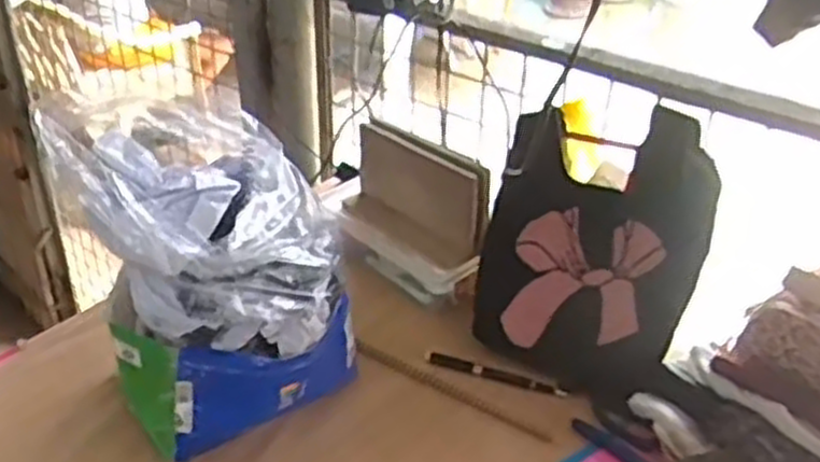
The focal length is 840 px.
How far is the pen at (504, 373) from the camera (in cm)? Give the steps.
Edge pixels: (427, 356), (568, 394)
Physical span across the line of sight ≈ 15.3 cm
Span in the image = sqrt((568 - 427)^2 + (394 - 356)^2) = 146 px
Distance from the camera = focal length * physical span / span in the image = 840 * 15.3 / 146 = 88.0 cm
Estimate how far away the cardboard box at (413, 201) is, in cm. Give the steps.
Edge pixels: (445, 148), (408, 293)
Physical span across the line of sight ≈ 18.1 cm
Span in the image = sqrt((445 - 408)^2 + (293 - 148)^2) = 150 px
Distance from the camera = focal length * physical span / span in the image = 840 * 18.1 / 150 = 101.4 cm
